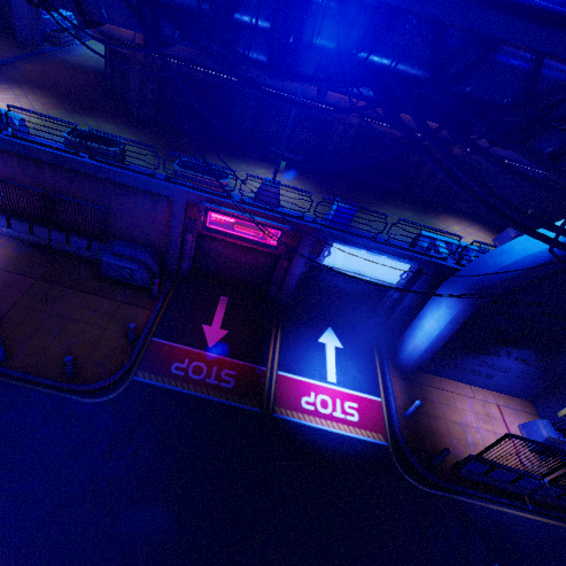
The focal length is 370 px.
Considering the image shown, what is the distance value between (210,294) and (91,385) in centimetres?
628

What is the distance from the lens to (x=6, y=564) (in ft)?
29.2

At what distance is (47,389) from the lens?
11.8 m

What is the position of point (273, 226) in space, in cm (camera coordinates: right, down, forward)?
(-39, -224, 1414)

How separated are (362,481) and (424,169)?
1436cm

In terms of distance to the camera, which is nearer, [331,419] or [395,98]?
[395,98]

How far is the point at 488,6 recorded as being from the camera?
4282 millimetres

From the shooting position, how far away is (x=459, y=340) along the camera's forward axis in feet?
51.0

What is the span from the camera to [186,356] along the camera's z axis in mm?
14232

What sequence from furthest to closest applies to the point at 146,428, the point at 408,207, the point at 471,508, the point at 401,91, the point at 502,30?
the point at 408,207, the point at 471,508, the point at 146,428, the point at 401,91, the point at 502,30

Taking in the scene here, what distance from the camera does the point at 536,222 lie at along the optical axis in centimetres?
799

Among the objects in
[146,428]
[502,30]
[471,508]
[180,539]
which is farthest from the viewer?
[471,508]

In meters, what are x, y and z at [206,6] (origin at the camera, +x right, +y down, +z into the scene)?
(-1.21, -4.35, 5.32)

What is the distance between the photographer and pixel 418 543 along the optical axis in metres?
12.2

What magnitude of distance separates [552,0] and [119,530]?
42.3 ft

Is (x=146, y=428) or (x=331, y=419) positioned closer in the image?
(x=146, y=428)

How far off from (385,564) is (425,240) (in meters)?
11.0

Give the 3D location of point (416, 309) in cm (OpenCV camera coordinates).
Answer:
(594, 109, 1721)

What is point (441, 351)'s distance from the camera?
16.1 m

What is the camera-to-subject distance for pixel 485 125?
22.8ft

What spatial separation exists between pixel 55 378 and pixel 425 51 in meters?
13.4

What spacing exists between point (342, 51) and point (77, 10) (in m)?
5.15
